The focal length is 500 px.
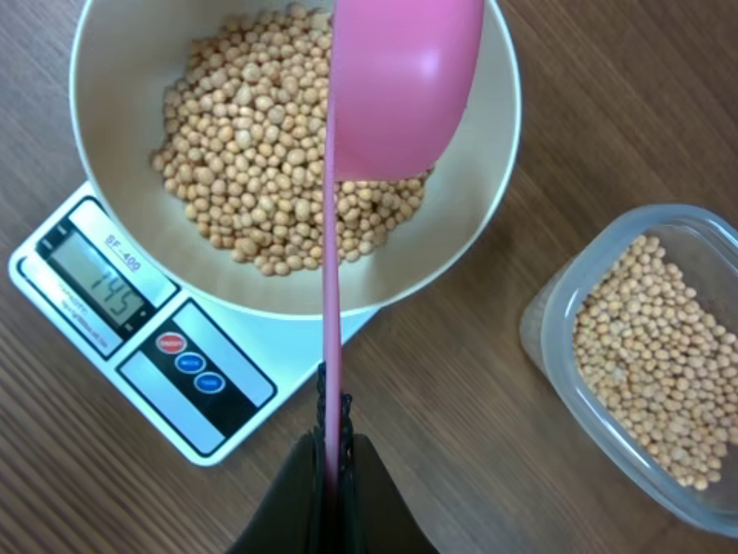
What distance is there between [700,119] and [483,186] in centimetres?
21.9

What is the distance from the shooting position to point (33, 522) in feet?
0.83

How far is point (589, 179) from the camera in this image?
31.8cm

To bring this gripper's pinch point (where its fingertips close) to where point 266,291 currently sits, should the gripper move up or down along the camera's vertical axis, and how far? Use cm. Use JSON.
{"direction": "up", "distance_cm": 2.9}

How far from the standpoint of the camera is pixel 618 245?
24.1 cm

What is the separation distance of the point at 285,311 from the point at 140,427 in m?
0.14

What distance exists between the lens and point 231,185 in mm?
222

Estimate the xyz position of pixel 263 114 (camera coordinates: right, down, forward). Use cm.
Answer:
(-4.8, -7.4, 22.3)

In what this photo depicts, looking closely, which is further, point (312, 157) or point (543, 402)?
point (543, 402)

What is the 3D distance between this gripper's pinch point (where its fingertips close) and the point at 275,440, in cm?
19.7

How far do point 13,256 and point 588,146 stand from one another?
33.5 centimetres

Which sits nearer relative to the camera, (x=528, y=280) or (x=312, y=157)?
(x=312, y=157)

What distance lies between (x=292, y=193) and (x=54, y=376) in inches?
6.51

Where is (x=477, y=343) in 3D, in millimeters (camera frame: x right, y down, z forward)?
(64, 40, 302)

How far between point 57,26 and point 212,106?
12.3 cm

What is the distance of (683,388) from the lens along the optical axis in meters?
0.30

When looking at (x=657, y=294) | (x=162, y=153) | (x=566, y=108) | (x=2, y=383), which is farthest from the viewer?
(x=566, y=108)

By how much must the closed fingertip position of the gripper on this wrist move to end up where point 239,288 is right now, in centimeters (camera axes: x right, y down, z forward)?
(-4.7, -3.0, 10.8)

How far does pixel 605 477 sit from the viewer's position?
1.033 ft

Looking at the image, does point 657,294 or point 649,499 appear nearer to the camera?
point 657,294

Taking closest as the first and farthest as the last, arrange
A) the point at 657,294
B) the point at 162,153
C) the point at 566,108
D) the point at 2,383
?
the point at 162,153 < the point at 2,383 < the point at 657,294 < the point at 566,108

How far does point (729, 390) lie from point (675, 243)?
0.327 ft

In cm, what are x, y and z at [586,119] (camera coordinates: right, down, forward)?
(13.5, -9.8, 31.9)

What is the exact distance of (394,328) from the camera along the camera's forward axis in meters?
0.29

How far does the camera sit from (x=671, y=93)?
0.33 meters

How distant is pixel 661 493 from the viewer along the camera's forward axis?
0.24 meters

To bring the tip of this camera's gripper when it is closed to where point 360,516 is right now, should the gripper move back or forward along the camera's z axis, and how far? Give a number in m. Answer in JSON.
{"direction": "back", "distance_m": 0.032}
